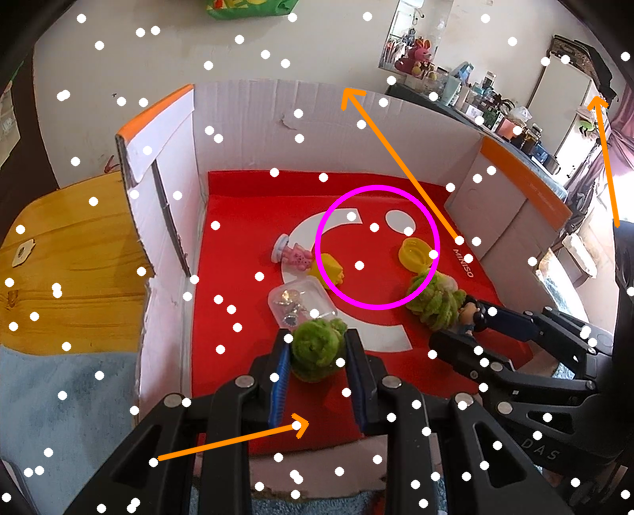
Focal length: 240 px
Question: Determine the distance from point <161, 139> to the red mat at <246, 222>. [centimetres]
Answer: 10.7cm

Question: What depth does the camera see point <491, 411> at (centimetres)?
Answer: 6.9cm

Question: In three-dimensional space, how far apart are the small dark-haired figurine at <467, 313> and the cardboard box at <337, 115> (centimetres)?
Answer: 18.0cm

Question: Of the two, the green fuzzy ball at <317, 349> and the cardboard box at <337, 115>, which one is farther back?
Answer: The cardboard box

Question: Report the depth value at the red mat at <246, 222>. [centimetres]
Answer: 18.9cm

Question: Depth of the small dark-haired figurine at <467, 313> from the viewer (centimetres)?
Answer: 14.3cm

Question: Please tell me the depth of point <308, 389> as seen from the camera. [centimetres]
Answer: 12.1cm

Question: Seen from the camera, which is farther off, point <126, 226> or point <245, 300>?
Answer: Point <126, 226>

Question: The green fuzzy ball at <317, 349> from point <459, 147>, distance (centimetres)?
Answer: 23.9cm

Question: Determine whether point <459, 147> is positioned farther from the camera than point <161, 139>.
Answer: Yes

